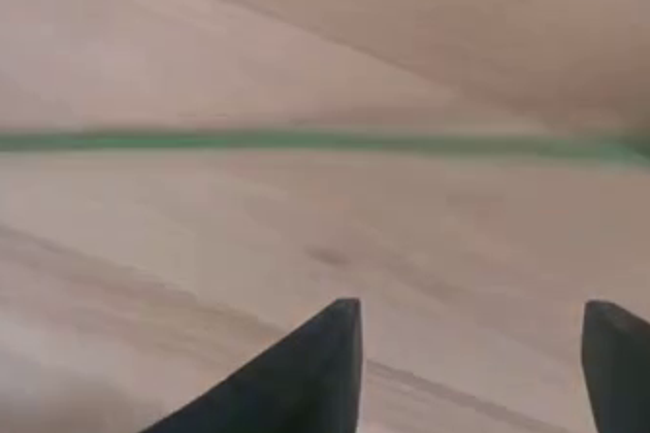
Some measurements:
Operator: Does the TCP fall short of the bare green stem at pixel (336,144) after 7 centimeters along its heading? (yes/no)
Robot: yes
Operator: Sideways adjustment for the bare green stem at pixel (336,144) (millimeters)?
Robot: 33 millimeters to the left
